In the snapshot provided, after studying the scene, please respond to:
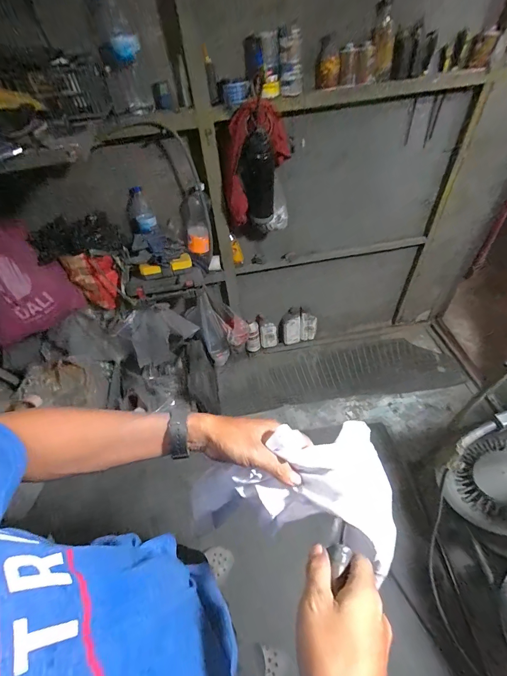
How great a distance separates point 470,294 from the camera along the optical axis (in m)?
1.824

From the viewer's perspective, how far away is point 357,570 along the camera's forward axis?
290 millimetres

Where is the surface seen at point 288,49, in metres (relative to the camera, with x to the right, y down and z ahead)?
(0.100, -0.814, 0.860)

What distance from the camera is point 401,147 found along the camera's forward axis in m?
1.137

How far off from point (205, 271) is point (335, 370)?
0.850 m

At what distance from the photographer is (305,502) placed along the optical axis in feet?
1.274

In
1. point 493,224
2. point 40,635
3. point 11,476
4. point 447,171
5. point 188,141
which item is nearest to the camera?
point 40,635

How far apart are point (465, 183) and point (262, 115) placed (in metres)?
0.871

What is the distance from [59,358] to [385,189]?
1.535m

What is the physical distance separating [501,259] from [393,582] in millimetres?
1784

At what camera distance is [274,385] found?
65.82 inches

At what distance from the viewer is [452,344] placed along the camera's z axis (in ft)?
5.288

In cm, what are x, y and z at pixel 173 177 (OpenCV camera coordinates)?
(-30.6, -61.2, 116.1)

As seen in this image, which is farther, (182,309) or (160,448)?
(182,309)

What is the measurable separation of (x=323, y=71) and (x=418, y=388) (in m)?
1.361

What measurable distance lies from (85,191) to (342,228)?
40.18 inches

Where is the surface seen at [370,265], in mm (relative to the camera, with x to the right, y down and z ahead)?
(573, -356, 1488)

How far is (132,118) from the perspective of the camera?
0.975 metres

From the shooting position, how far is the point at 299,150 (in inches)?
41.58

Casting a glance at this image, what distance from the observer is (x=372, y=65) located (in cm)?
91.2

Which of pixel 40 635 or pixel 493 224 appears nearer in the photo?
pixel 40 635

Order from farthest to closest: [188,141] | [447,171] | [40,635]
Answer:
[447,171] → [188,141] → [40,635]

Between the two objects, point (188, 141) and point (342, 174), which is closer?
point (188, 141)
